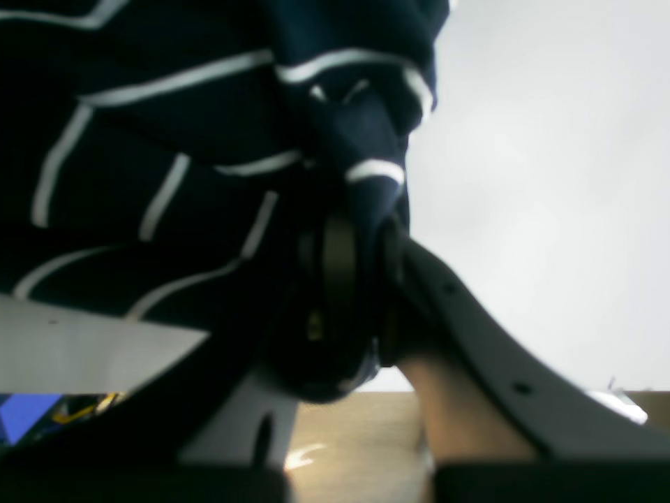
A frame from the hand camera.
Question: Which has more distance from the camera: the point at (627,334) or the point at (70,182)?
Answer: the point at (627,334)

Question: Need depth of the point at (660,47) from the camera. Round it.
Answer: 14 centimetres

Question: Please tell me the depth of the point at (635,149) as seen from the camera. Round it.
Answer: 16 centimetres

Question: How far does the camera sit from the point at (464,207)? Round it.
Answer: 16 centimetres

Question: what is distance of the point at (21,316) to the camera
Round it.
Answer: 17 centimetres

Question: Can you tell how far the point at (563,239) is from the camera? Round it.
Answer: 17 centimetres

